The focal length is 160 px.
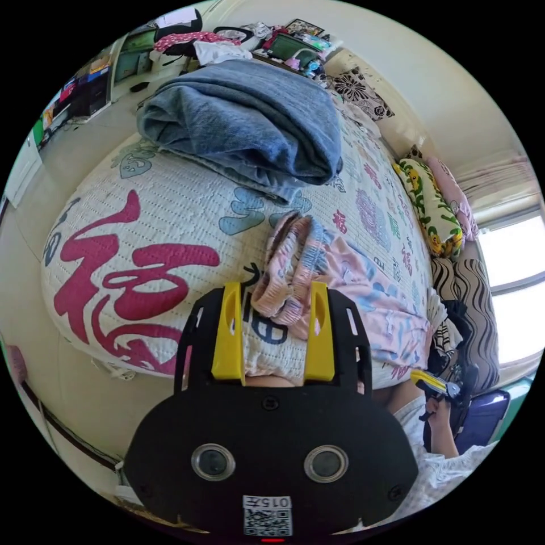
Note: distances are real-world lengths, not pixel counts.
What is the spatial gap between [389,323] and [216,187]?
1.589 feet

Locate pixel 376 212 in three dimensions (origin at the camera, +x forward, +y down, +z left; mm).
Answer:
(439, -212, -330)

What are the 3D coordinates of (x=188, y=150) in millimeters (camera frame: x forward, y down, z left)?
(153, -168, 116)

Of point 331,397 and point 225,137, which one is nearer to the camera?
point 331,397

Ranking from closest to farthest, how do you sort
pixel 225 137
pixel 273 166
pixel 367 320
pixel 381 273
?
pixel 225 137
pixel 273 166
pixel 367 320
pixel 381 273

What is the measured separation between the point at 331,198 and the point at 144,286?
0.367m

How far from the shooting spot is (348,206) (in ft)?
1.141

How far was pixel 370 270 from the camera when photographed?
1.003ft

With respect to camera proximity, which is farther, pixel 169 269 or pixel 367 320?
pixel 367 320

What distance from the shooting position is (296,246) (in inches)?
8.38

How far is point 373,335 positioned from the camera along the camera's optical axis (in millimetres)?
305

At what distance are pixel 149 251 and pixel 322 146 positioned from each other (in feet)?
0.671

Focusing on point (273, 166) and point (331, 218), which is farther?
point (331, 218)

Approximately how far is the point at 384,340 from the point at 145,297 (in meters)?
0.463

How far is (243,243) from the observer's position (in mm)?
206

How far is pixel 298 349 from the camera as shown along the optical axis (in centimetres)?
20.1

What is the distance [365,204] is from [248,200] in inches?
14.75

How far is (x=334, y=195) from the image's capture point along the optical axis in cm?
32.5

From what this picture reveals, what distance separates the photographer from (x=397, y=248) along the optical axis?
0.479 m

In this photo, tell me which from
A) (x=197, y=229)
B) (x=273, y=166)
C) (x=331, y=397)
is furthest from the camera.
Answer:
(x=197, y=229)

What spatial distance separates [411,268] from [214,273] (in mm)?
753

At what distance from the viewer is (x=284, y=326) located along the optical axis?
0.642ft

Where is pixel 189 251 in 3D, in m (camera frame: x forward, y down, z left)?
(0.163, -0.028, 0.097)
